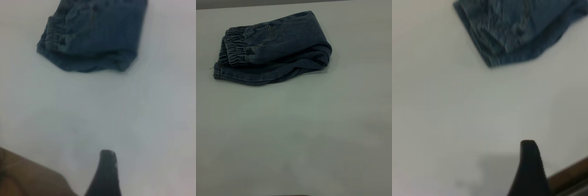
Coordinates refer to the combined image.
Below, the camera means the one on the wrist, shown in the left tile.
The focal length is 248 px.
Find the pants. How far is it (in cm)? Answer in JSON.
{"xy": [92, 36], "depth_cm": 59.4}
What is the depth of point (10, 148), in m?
0.61
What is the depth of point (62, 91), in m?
0.62
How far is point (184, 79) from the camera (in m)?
0.55
